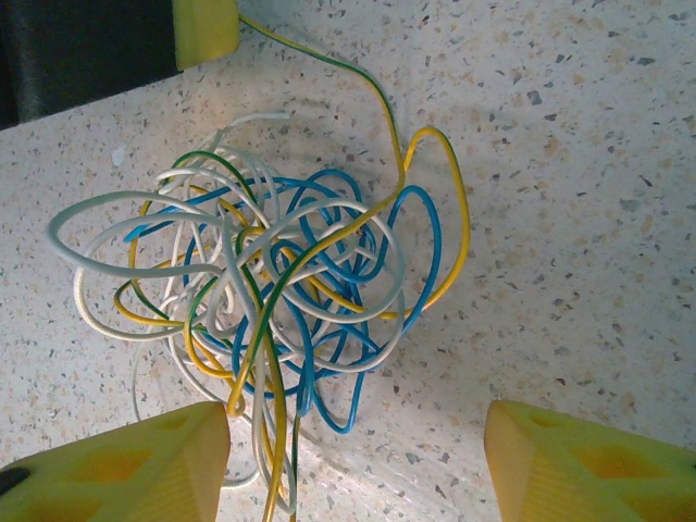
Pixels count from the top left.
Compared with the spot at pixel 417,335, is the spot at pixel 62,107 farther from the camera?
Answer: no
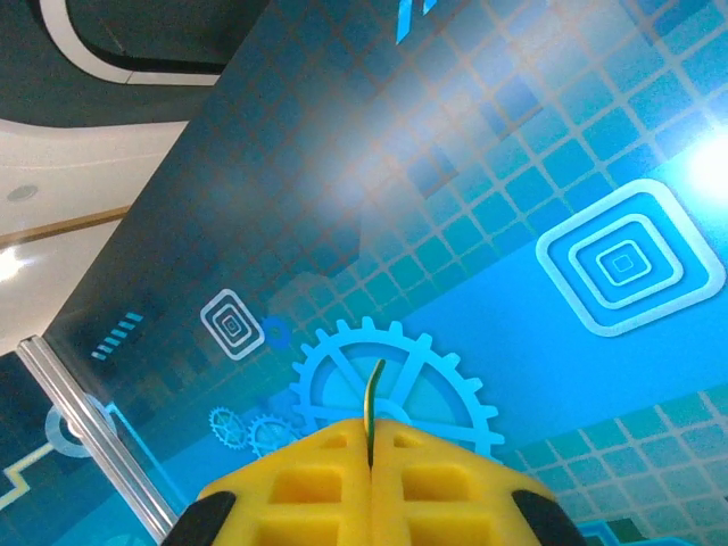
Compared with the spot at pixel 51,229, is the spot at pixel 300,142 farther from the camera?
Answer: no
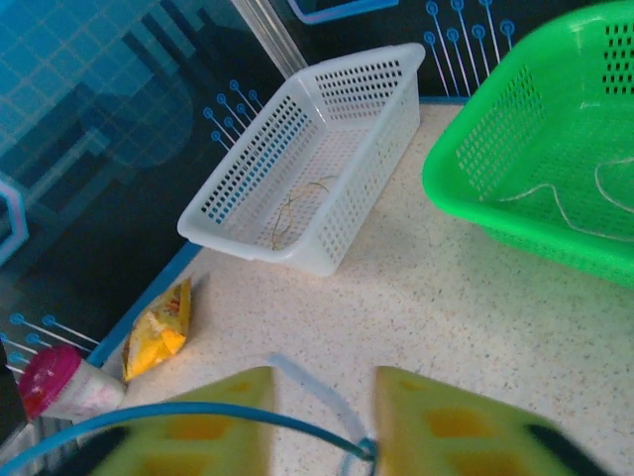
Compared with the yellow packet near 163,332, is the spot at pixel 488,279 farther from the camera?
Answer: no
